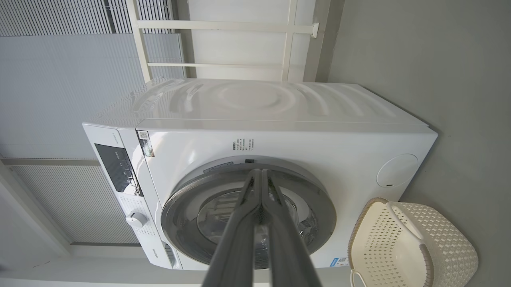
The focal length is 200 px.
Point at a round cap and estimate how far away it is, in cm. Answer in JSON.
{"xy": [397, 170], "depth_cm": 45.8}
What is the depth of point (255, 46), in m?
1.03
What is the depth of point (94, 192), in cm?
157.8
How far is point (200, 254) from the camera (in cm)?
56.9
